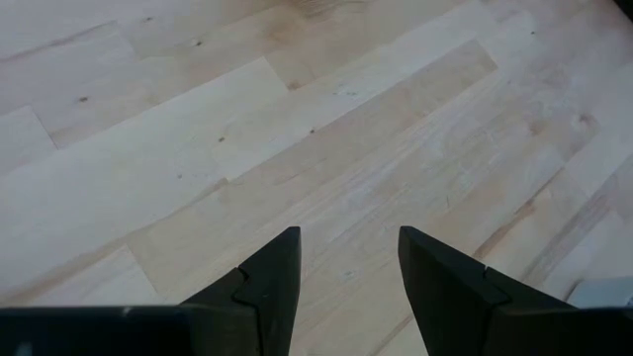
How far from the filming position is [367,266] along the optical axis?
28.7 centimetres

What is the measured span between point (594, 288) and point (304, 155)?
321mm

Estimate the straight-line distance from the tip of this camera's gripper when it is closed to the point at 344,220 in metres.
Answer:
0.185

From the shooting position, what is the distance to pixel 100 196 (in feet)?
0.824

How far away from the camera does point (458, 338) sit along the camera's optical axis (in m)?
0.069

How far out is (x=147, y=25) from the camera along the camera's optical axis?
0.979 feet

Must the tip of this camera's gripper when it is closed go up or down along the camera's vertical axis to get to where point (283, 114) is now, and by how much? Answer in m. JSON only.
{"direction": "up", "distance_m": 0.084}

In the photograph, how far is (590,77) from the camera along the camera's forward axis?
0.431 m

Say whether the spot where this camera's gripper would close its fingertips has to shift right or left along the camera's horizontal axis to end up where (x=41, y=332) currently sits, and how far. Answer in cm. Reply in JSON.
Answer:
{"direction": "left", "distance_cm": 4.2}

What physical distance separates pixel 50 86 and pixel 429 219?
1.167 ft

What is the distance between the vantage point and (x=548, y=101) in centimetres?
39.9

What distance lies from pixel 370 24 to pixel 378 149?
0.153 m

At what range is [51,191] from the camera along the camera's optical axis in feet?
0.800

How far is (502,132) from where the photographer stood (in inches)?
14.46

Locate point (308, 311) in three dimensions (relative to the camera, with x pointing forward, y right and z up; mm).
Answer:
(265, -9, -108)

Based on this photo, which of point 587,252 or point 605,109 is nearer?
point 587,252

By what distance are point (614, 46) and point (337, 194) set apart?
0.489 metres

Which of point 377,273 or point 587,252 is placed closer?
point 377,273

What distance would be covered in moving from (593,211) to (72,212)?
20.64 inches

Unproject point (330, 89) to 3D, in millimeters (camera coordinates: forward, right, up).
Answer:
(327, 12, 94)

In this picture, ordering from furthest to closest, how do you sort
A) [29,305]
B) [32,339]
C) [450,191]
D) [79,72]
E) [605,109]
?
1. [605,109]
2. [450,191]
3. [79,72]
4. [29,305]
5. [32,339]

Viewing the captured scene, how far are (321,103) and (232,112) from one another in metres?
0.087

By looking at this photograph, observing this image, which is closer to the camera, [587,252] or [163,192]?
[163,192]

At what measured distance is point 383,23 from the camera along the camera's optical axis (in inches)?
14.48

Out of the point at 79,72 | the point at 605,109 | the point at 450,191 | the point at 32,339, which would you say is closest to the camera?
the point at 32,339

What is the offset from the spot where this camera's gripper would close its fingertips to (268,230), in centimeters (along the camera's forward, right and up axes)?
(16.5, -5.4, -2.3)

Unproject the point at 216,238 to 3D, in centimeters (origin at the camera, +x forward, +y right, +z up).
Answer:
(26.3, -8.5, -4.7)
